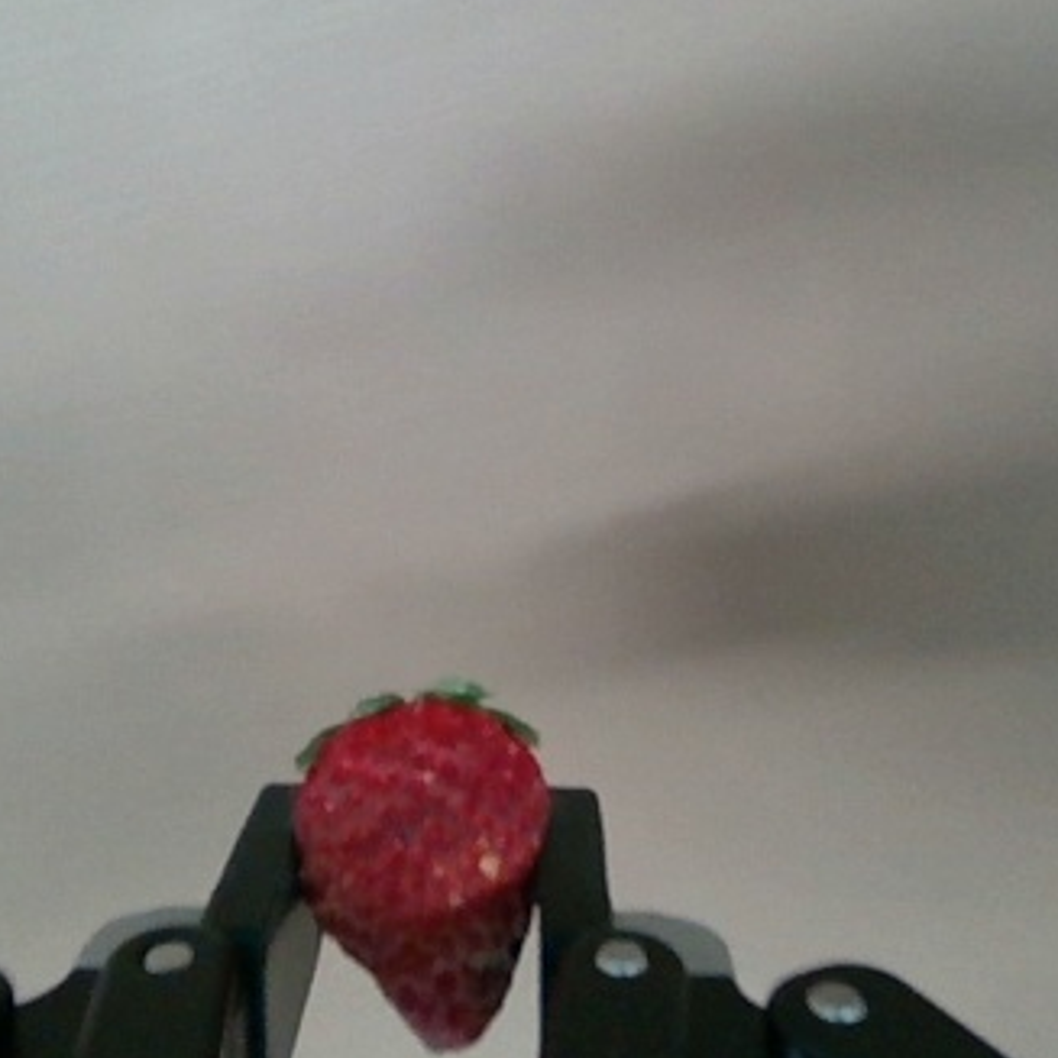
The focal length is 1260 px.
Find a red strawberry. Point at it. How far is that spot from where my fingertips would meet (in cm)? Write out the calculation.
Where the fingertips would meet: at (433, 862), depth ≈ 16.4 cm
Red strawberry: at (425, 804), depth ≈ 13.6 cm
Forward = object depth - fingertip depth = 13.6 - 16.4 = -2.8 cm
Right of the fingertips ≈ 0.1 cm
Down from the fingertips ≈ -1.6 cm
Distance = √(forward² + right² + down²) = √((-2.8)² + 0.1² + (-1.6)²) = 3.2 cm
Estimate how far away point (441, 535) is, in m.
0.238
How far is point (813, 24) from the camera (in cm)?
20.4
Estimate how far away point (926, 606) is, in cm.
23.0
